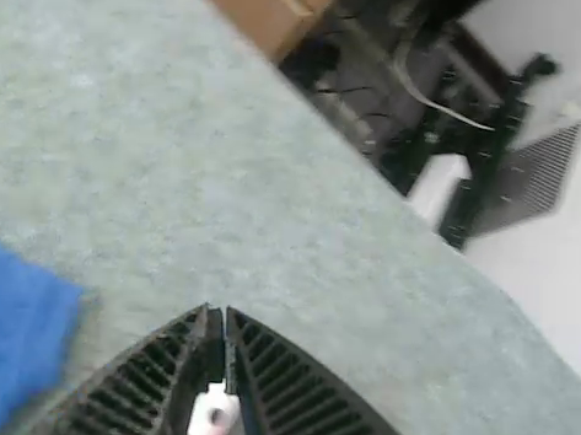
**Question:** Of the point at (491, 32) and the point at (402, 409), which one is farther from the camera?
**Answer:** The point at (491, 32).

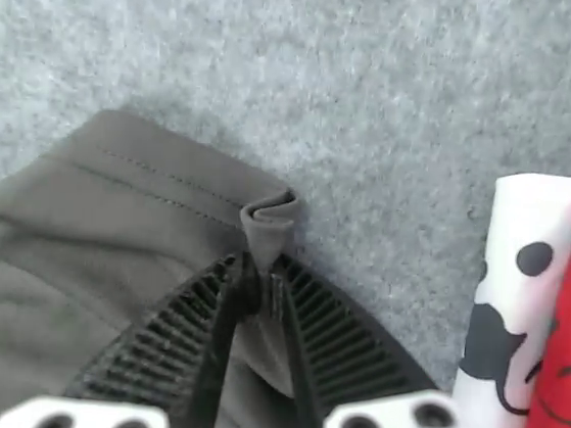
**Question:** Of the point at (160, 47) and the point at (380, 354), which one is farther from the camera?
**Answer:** The point at (160, 47).

